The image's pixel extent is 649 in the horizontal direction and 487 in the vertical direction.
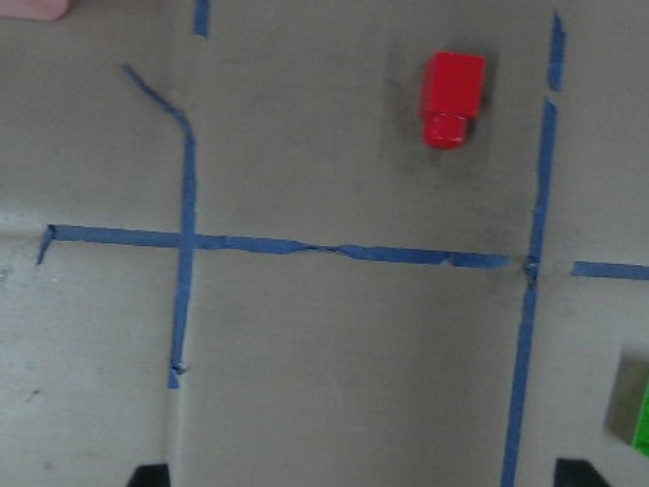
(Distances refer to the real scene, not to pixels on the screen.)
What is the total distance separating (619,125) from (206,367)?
1.077 feet

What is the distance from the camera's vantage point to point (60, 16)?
40.6cm

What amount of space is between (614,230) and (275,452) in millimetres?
282

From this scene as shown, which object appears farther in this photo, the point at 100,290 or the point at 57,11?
the point at 100,290

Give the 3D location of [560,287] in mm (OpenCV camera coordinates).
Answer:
(164, 31, 440)

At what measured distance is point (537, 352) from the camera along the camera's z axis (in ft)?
1.45

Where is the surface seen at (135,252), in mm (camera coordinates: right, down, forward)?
(-127, 6, 421)

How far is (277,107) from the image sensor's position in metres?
0.42

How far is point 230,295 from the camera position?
1.403 feet

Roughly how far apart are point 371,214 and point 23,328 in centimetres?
24.8

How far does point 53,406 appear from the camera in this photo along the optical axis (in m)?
0.43

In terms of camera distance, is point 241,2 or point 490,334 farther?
point 490,334

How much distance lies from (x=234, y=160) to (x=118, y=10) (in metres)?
0.12

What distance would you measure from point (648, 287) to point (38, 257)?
42.0 cm

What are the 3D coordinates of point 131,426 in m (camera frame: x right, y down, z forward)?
(-0.133, 0.127, 0.431)

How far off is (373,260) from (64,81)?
23.7cm

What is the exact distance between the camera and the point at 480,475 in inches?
17.66

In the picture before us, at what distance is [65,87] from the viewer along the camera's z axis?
0.41 metres

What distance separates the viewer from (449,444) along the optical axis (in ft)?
1.46

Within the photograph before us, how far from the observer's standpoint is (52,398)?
0.43 m
